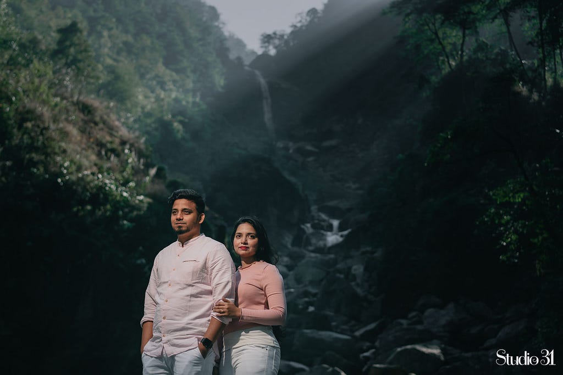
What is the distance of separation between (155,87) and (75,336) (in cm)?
3236

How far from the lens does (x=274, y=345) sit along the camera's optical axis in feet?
8.93

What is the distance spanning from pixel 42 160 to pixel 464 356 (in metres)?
10.7

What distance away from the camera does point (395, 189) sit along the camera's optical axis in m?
22.6

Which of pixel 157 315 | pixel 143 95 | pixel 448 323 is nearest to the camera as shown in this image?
pixel 157 315

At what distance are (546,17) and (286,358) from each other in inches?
479

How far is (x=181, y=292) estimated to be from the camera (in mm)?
2738

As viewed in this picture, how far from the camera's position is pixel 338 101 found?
46875mm

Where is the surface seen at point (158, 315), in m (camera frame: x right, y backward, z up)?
(-0.81, -2.78, -0.84)

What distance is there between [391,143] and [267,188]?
12980mm

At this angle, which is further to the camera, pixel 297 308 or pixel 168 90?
pixel 168 90

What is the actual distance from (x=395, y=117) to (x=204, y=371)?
129 feet

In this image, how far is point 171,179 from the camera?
16.0 meters

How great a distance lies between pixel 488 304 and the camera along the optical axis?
42.6 ft

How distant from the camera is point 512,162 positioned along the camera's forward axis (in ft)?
50.3

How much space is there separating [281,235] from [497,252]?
1547 centimetres

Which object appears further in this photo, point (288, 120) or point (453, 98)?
point (288, 120)

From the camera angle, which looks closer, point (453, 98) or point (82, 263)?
point (82, 263)

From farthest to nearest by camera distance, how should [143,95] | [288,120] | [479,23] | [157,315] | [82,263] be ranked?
[288,120] → [143,95] → [479,23] → [82,263] → [157,315]

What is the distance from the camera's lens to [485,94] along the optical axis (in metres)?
9.70

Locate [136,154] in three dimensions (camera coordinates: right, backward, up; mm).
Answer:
(-5074, -14836, 1175)

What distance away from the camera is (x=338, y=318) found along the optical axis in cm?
1548

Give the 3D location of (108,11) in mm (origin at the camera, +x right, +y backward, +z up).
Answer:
(-17700, -43219, 18008)
